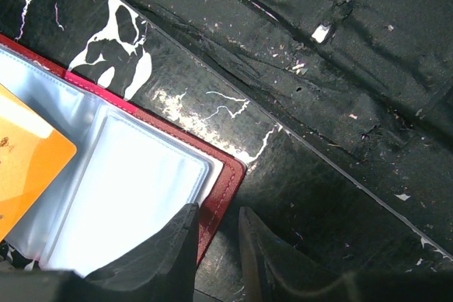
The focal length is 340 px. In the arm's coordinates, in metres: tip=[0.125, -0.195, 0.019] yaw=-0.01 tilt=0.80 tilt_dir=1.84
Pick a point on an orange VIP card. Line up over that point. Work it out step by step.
Orange VIP card: pixel (12, 152)
Where the gripper would land: (219, 211)
Offset right in the picture ≈ -0.094 m
Offset up in the picture ≈ 0.026 m
Picture right, in the arm's axes = (cos(yaw), sin(yaw)) = (cos(-0.01), sin(-0.01)) = (1.000, -0.010)
Picture up, in the arm's axes = (-sin(yaw), cos(yaw)) = (0.010, 1.000)
Move = offset right * picture right + offset up * picture up = -0.094 * (1.000, -0.010) + 0.026 * (0.010, 1.000) = (-0.094, 0.027) m
Goal = tip + move = (0.125, -0.195) + (-0.094, 0.027) = (0.031, -0.168) m
Distance to move = sqrt((-0.094)^2 + 0.027^2) = 0.098 m
Lined up already (within 0.02 m)? 0.098 >= 0.02, so no
